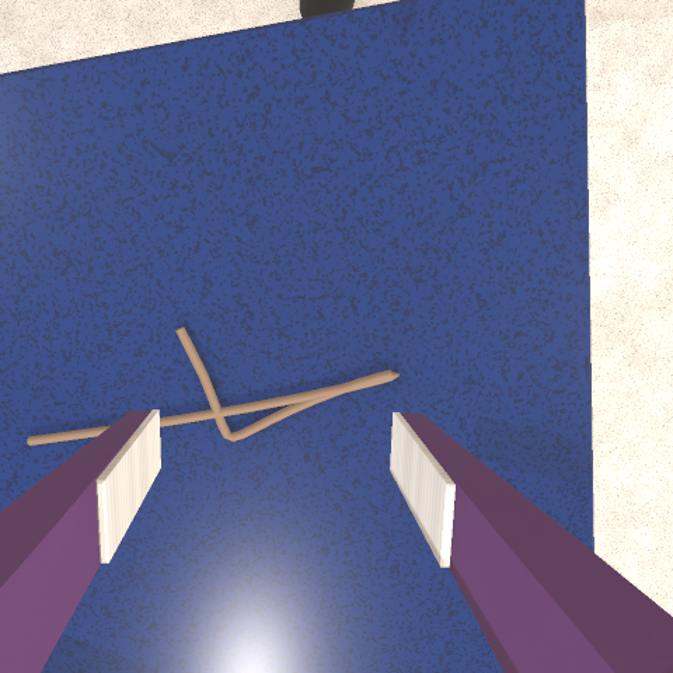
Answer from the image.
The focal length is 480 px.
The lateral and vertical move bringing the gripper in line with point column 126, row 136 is 0.062 m left and 0.098 m up.
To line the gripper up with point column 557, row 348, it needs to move 0.126 m right.
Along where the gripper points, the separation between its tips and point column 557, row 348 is 0.088 m.
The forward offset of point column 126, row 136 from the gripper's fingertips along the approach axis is 0.085 m.
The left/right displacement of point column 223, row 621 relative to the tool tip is 0.027 m left.
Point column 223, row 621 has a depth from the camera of 0.251 m.
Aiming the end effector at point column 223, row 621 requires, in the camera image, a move down.
